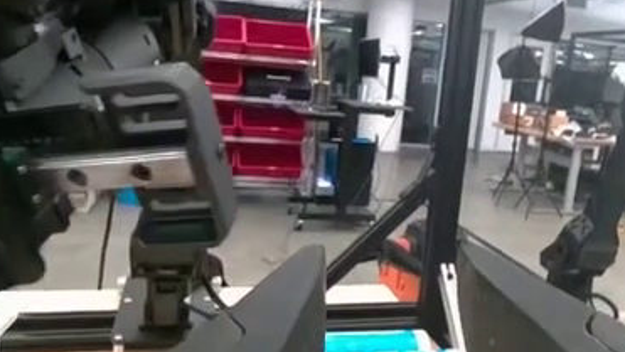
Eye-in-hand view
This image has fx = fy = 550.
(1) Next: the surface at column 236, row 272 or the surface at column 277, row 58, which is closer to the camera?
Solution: The surface at column 236, row 272
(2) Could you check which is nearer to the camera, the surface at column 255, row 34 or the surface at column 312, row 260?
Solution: The surface at column 312, row 260
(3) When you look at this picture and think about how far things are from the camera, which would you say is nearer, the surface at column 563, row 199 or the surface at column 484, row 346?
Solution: The surface at column 484, row 346
